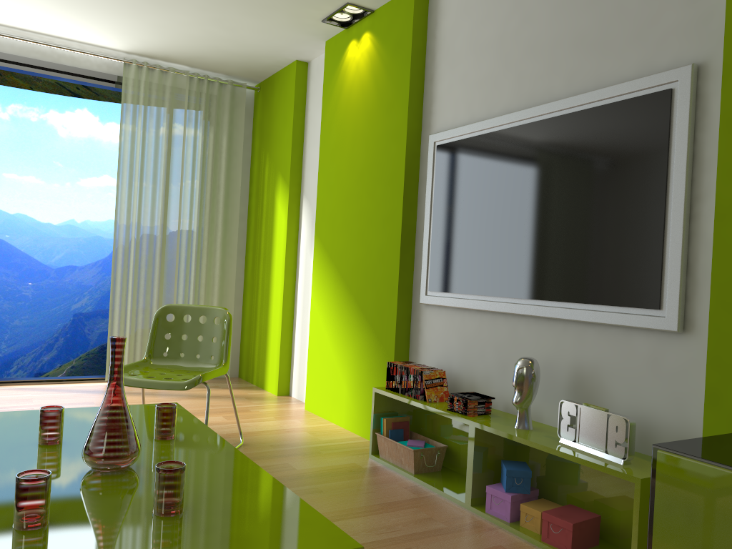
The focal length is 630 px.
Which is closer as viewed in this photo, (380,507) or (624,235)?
(624,235)

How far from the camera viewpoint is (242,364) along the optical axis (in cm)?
564

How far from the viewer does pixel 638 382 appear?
236 centimetres

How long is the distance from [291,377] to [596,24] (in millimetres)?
3377

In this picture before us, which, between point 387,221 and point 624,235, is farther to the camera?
point 387,221

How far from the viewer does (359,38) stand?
4114 millimetres

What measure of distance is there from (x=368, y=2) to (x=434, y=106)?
857 millimetres

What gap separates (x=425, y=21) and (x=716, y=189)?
213cm

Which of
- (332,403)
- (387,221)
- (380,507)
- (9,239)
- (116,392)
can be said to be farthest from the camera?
(9,239)

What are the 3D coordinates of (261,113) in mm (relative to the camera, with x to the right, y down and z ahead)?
(-918, -1414, 5559)

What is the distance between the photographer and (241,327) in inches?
225

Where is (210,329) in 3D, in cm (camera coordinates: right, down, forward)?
(-86, 30, 352)

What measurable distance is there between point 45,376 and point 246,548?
1039cm

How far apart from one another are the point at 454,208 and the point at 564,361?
1021 mm

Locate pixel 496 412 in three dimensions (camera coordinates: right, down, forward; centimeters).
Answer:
(60, 64, 292)

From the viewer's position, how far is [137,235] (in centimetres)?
511

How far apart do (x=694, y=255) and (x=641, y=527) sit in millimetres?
930

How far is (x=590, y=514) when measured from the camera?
7.78 feet

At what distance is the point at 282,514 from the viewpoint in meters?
1.64

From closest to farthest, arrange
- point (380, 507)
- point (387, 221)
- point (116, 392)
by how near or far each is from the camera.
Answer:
point (116, 392) < point (380, 507) < point (387, 221)

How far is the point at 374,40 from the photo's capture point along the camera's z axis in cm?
394

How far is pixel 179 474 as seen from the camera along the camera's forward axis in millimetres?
1589

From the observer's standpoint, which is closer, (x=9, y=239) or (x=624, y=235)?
(x=624, y=235)
